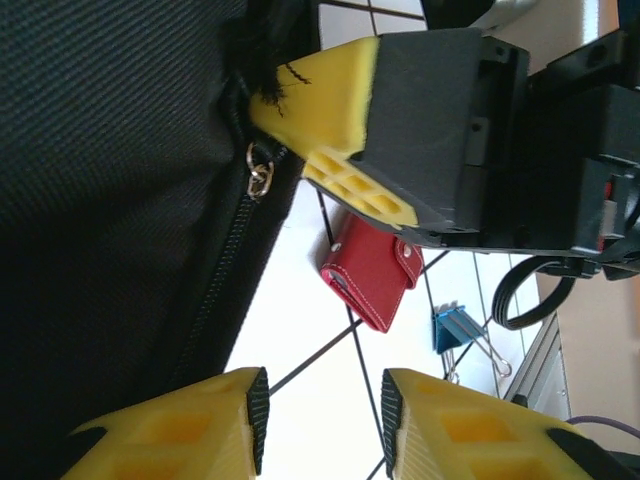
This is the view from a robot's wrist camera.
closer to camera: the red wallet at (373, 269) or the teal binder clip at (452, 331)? The nearer one is the red wallet.
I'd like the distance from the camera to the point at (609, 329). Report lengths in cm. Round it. Looks like 59 cm.
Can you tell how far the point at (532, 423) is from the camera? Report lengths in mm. Estimated at 65 mm.
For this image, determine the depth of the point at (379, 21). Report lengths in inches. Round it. Maybe 11 in.
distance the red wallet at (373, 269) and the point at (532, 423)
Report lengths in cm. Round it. My estimate is 18 cm.
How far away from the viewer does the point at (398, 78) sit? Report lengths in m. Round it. Somewhere near 0.11 m.
